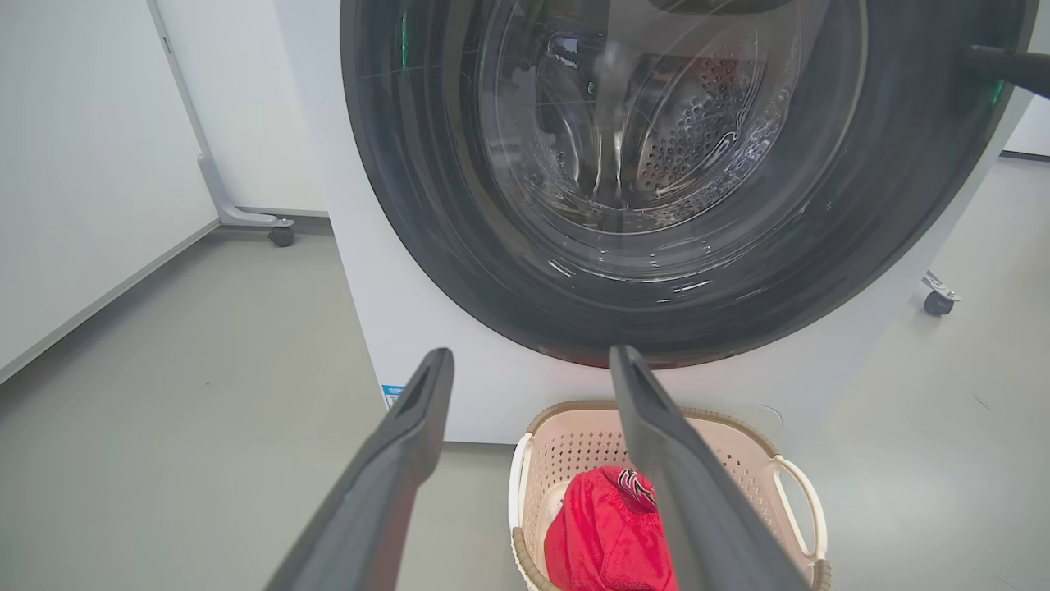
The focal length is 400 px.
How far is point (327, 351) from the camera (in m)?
0.739
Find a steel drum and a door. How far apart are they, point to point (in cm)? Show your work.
Steel drum: pixel (697, 123), depth ≈ 35.2 cm
Door: pixel (673, 206), depth ≈ 39.5 cm
Gap in the image plane ≈ 6.4 cm
Depth gap = 39.5 - 35.2 = 4.3 cm
Distance = sqrt(gap in the image plane^2 + depth gap^2) = sqrt(6.4^2 + 4.3^2) = 7.7 cm
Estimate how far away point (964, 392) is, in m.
0.737
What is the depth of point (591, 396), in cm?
51.9
